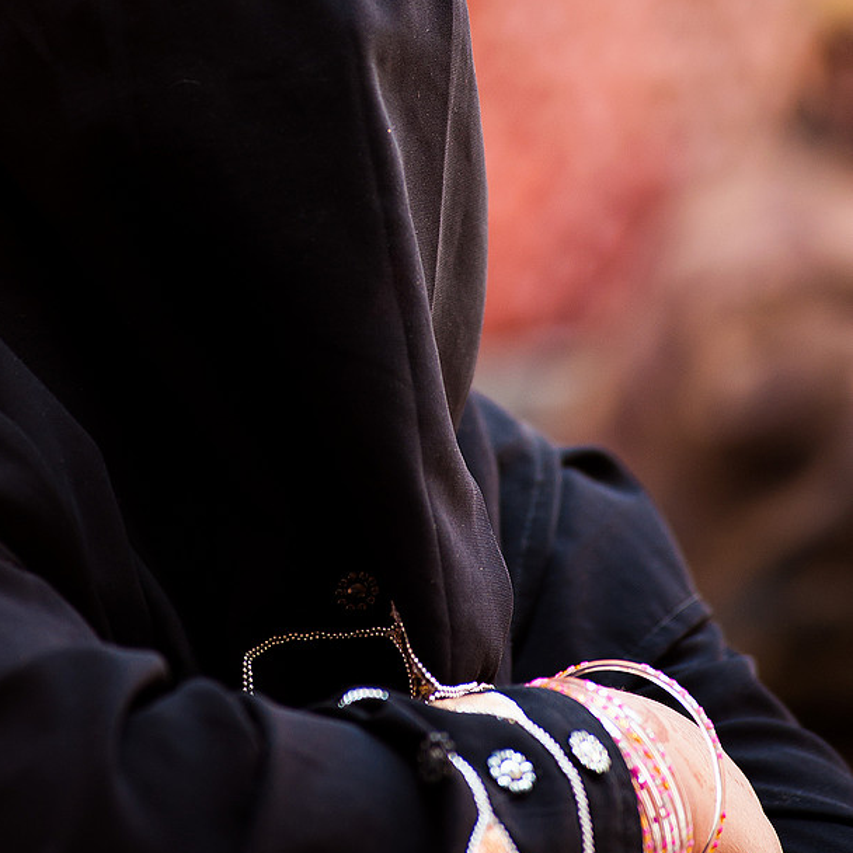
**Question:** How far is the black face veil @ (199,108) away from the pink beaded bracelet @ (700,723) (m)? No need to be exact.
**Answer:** I get 0.22 meters.

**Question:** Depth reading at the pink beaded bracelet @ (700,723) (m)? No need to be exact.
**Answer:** Close to 0.72 meters.

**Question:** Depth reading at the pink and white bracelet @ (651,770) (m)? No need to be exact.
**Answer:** 0.67 meters from the camera.

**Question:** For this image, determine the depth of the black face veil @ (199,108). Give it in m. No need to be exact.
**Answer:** Roughly 0.70 meters.

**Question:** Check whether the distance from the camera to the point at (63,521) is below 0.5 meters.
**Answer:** nope

